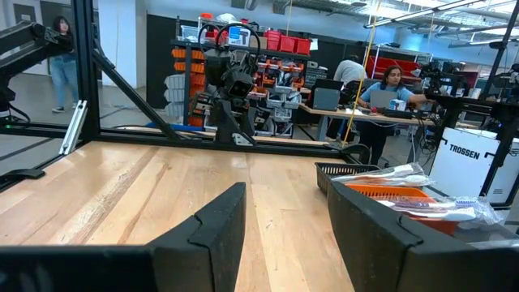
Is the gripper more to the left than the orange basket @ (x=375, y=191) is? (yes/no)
Yes
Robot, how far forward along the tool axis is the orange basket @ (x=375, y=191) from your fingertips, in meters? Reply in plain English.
The fingertips would draw level with the orange basket @ (x=375, y=191) after a forward move of 0.331 meters.
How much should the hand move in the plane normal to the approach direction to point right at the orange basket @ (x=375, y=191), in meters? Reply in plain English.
To center the orange basket @ (x=375, y=191) on the tool axis, the gripper moves 0.204 meters to the right and 0.194 meters down.
